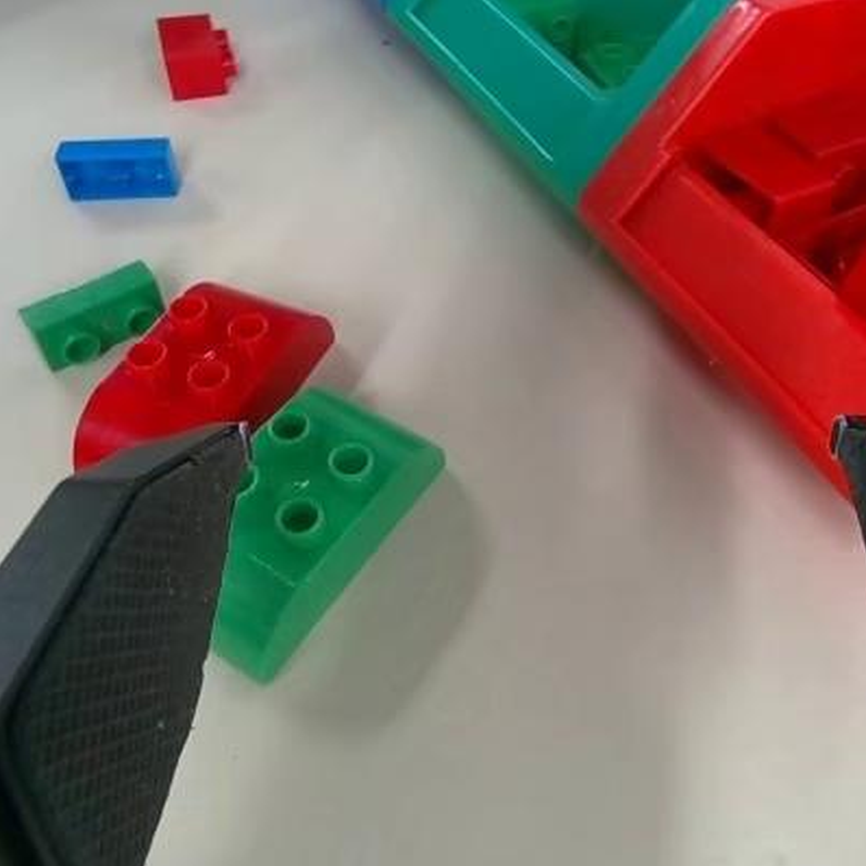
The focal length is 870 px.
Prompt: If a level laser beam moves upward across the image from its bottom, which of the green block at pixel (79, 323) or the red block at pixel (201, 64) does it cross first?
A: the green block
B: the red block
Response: A

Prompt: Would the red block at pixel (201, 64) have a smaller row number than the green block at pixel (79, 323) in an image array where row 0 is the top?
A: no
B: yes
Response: B

